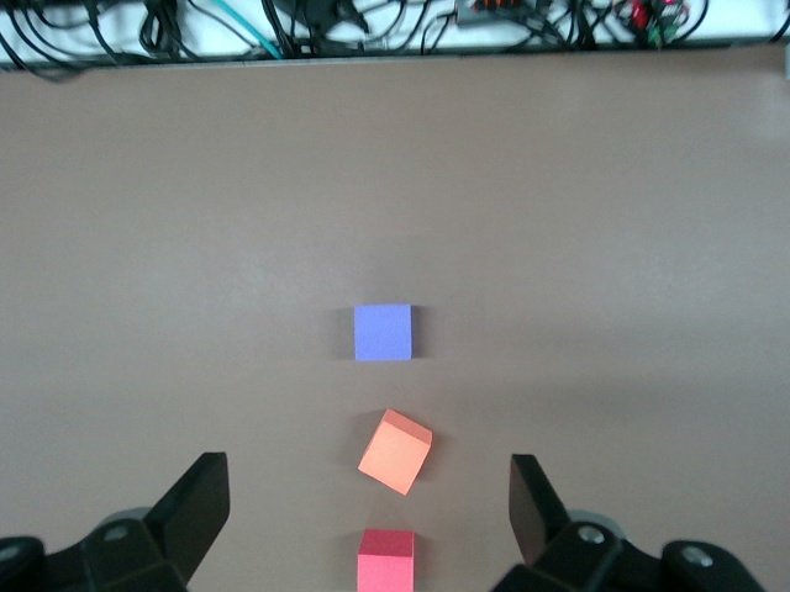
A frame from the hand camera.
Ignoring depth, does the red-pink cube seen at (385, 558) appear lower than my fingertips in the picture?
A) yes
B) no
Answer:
A
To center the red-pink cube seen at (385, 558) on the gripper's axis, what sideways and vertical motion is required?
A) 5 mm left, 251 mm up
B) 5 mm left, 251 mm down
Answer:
B
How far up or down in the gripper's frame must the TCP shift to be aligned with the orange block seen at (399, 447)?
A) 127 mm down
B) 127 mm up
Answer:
A
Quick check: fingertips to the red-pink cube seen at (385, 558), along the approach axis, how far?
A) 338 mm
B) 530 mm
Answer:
A
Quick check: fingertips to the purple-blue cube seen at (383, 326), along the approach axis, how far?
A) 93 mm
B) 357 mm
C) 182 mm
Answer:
B
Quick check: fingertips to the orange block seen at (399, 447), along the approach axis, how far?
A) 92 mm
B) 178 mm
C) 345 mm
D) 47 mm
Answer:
C
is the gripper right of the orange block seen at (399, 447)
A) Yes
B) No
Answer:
B
